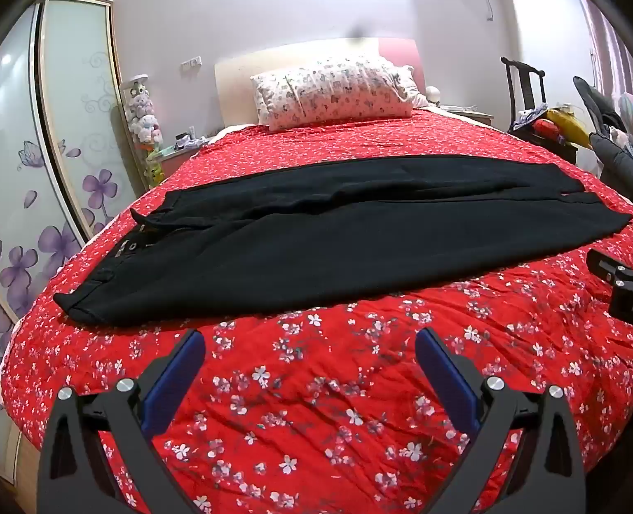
Q1. So how far is the spot at pixel column 170, row 153 from the red floral bedspread at column 312, row 403?
A1. 182.9 centimeters

